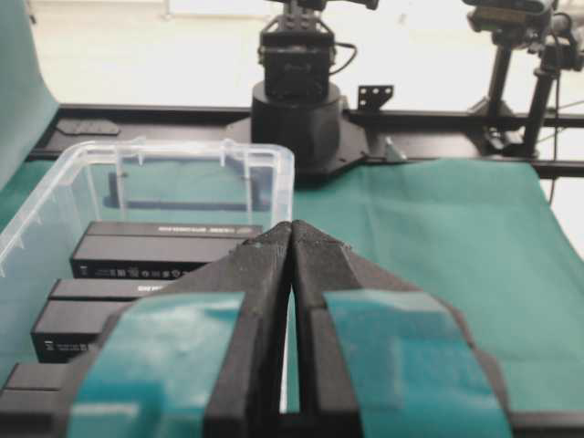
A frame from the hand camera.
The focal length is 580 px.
Query: How far off is the case near (183, 151) from whoever took this picture (centimetres)? Reply in plain English.
Result: From where the picture was taken, the case near (183, 151) is about 45.6cm away.
Query: Is the point at (176, 181) farther from the camera than the point at (175, 37), or is it the other way around? Reply in plain English.
Result: For the point at (176, 181) versus the point at (175, 37), the deeper object is the point at (175, 37).
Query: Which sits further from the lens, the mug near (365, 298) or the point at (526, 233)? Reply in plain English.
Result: This image doesn't seem to have a mug in it.
